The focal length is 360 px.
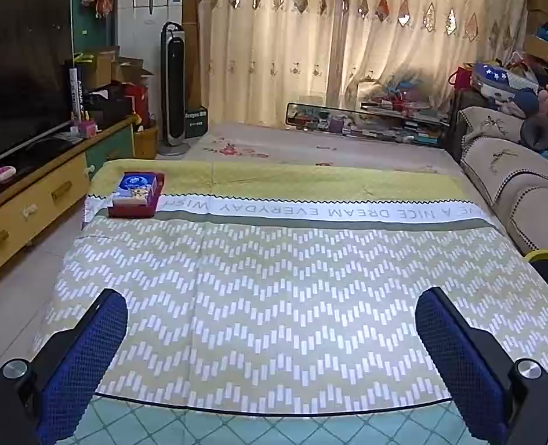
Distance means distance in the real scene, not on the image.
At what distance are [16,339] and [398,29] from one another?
314.9cm

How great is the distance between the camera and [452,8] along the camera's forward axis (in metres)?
2.240

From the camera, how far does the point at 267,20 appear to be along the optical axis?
257.5 cm

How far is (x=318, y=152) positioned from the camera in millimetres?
2215

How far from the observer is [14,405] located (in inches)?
2.03

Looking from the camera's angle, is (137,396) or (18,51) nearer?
(137,396)

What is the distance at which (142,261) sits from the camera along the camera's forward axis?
0.391 meters

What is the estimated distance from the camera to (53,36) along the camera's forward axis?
4.976 ft

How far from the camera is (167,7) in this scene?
2.207m

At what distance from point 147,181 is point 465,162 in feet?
6.810

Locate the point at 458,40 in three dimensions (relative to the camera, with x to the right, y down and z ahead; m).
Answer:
(1.536, -1.465, 2.366)

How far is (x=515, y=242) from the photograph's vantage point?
1.344 meters

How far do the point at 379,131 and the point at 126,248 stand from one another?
243.8cm

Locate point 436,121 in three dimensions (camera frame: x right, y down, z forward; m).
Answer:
(1.268, -0.764, 2.482)

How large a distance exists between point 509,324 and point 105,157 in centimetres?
206.7

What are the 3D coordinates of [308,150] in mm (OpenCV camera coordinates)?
(222, -457, 2232)

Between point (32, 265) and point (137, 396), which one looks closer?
point (137, 396)

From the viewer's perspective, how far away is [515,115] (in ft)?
6.284

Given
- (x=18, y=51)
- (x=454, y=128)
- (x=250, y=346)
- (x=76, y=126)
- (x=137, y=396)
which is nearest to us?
(x=137, y=396)

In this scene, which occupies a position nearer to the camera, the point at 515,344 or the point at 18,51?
the point at 515,344

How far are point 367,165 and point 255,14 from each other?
159.2cm

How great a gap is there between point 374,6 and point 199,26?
145.7 centimetres

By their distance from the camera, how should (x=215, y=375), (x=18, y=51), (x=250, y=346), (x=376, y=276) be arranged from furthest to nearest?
(x=18, y=51)
(x=376, y=276)
(x=250, y=346)
(x=215, y=375)
